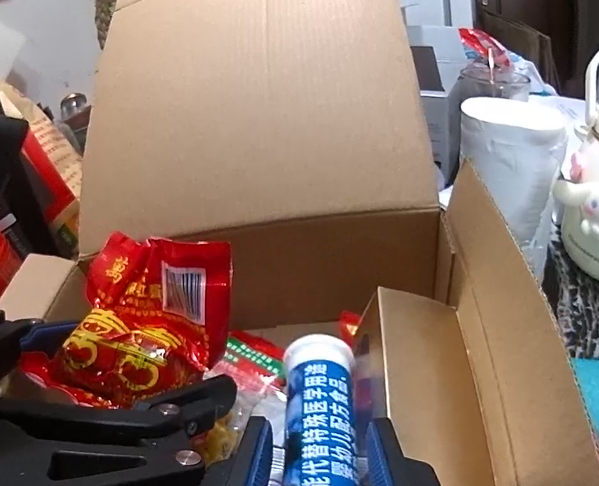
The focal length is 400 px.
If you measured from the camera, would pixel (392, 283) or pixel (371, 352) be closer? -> Pixel (371, 352).
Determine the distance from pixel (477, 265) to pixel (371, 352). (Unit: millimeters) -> 57 millimetres.
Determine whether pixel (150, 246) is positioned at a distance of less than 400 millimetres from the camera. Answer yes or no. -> Yes.
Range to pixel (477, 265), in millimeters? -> 148 millimetres.
